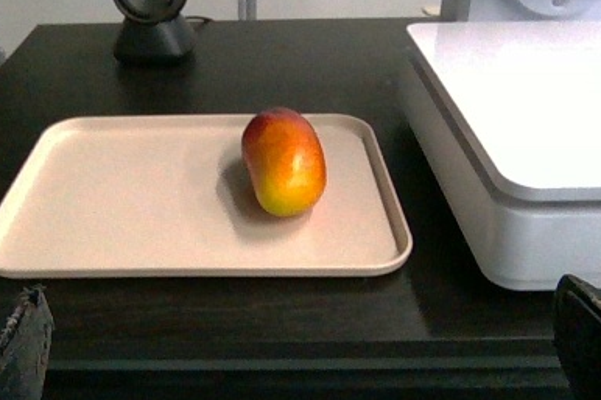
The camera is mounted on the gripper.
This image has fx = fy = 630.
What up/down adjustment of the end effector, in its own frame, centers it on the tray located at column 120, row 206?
Down: 0.215 meters.
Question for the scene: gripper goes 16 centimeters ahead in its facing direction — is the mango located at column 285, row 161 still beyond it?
Yes.
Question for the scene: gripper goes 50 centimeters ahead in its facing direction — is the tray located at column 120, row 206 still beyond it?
No.
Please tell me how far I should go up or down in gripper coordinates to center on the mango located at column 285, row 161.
Down: 0.164 meters.
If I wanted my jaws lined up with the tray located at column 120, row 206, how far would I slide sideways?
Left: 0.104 meters.
